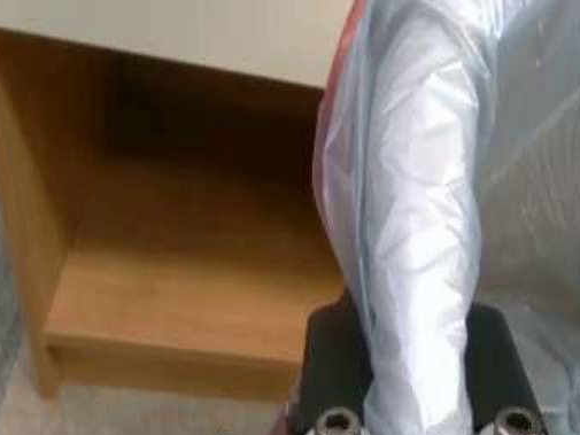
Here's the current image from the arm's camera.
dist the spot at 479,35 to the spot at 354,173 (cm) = 3.2
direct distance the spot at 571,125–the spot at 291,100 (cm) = 57.9
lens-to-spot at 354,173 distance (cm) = 11.5
